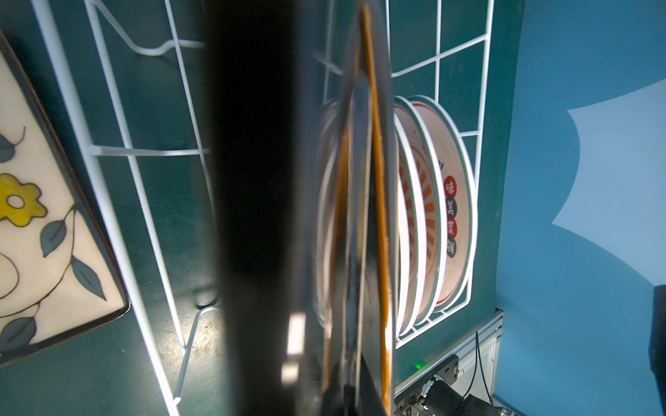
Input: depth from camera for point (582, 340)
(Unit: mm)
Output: Approximately 506 mm
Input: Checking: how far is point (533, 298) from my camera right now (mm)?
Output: Approximately 564 mm
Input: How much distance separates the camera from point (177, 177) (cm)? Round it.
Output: Approximately 21 cm
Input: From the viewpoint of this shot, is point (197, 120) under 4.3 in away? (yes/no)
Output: No
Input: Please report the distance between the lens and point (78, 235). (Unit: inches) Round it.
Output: Approximately 7 in
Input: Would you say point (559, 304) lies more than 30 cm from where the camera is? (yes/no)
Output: Yes
